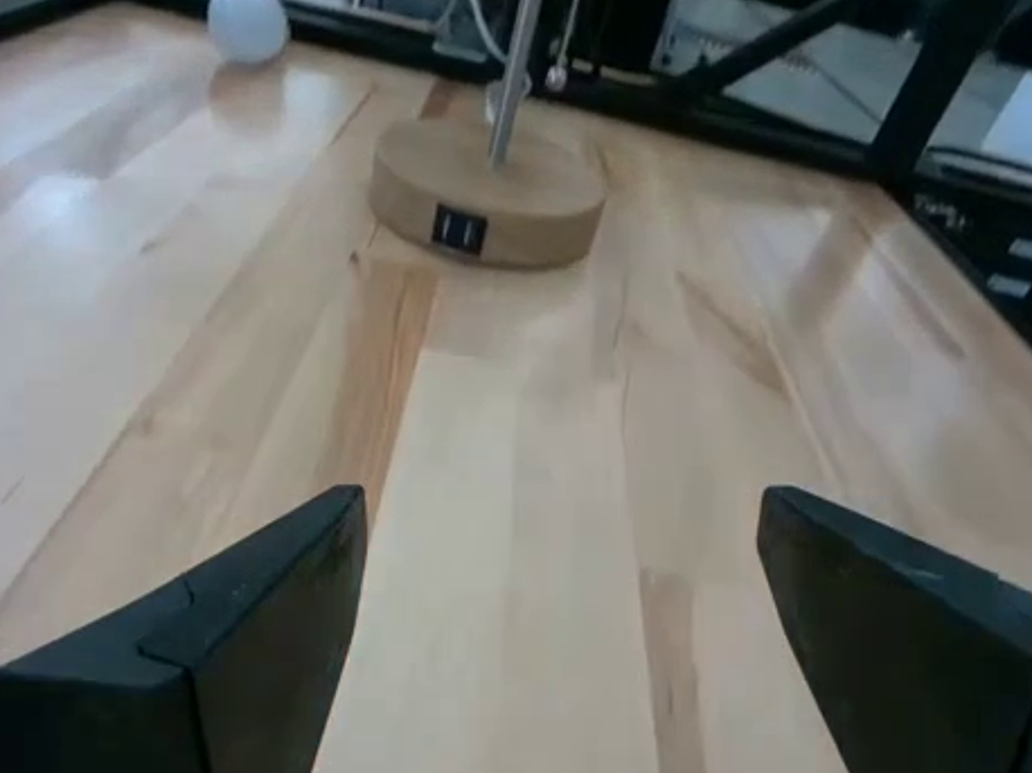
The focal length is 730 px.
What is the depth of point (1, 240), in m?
0.325
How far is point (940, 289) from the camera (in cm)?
52.5
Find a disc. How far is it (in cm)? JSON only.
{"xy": [510, 215], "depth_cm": 38.7}
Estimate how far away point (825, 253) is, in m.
0.532
